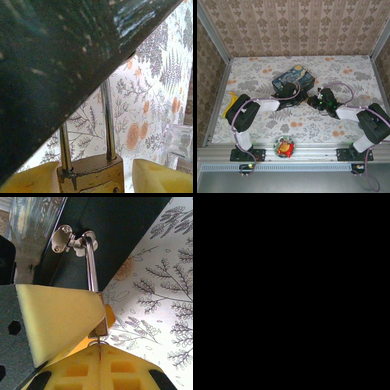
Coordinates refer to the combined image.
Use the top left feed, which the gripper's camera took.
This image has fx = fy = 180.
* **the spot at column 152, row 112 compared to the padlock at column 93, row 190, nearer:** the padlock at column 93, row 190
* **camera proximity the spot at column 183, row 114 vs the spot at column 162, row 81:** the spot at column 162, row 81
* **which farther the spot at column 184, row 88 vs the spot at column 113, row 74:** the spot at column 184, row 88
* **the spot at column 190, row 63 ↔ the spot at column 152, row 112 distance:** 28.2 cm
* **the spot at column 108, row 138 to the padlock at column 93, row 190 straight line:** 2.6 cm
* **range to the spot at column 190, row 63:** 51.8 cm
